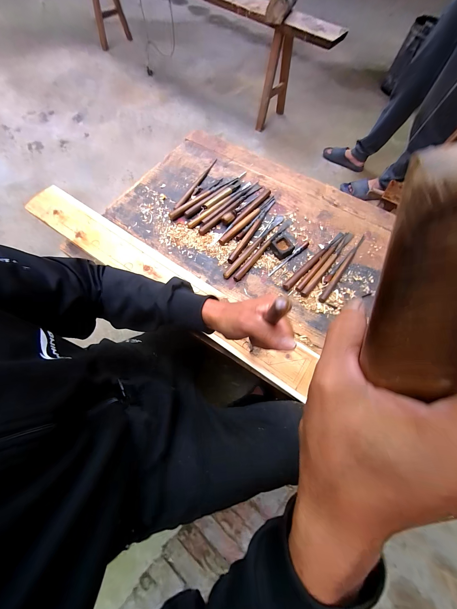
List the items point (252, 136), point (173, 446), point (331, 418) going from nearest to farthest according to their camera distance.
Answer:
point (331, 418) < point (173, 446) < point (252, 136)

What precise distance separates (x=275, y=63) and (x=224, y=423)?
78.97 inches

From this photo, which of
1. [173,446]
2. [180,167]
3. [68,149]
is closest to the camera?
[173,446]

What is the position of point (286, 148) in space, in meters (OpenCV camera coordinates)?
(0.419, -1.130, 1.564)

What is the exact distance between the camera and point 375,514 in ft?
0.327

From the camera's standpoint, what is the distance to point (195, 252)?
571mm

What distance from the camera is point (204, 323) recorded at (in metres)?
0.320

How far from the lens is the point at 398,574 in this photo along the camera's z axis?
681 millimetres

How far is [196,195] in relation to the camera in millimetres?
638

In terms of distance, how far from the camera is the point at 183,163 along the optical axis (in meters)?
0.704

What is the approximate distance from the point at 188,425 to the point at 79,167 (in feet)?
5.479

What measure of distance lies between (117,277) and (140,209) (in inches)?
14.11

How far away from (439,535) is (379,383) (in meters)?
1.126

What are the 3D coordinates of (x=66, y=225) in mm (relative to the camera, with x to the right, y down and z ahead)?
(-413, -203, 553)

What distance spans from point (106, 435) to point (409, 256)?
1.144 feet

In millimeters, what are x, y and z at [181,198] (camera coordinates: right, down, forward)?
(-136, -307, 626)

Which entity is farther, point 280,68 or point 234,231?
point 280,68

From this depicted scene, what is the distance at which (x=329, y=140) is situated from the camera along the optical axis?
169.5cm

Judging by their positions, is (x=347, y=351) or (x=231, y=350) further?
(x=231, y=350)

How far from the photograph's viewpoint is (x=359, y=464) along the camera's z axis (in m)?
0.102

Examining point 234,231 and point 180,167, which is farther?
point 180,167

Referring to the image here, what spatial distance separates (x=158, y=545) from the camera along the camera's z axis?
2.260 ft

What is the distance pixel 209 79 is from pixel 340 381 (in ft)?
8.434
